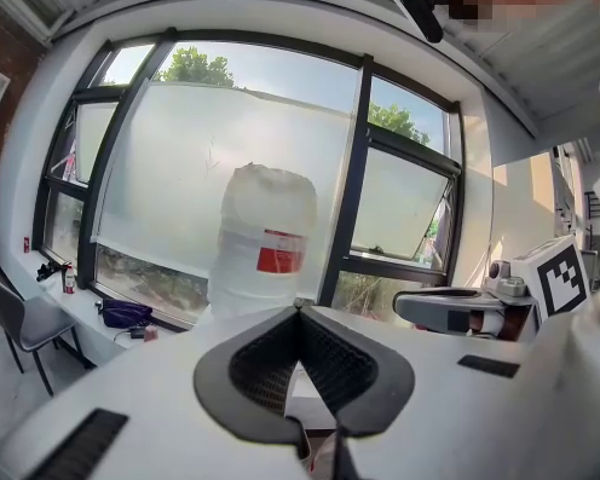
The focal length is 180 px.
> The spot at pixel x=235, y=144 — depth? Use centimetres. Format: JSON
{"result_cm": 100.2}
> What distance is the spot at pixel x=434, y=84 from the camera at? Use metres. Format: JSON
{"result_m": 0.992}
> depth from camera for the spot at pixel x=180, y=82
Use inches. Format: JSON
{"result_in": 35.9}
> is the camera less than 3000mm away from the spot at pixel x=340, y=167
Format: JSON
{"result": true}
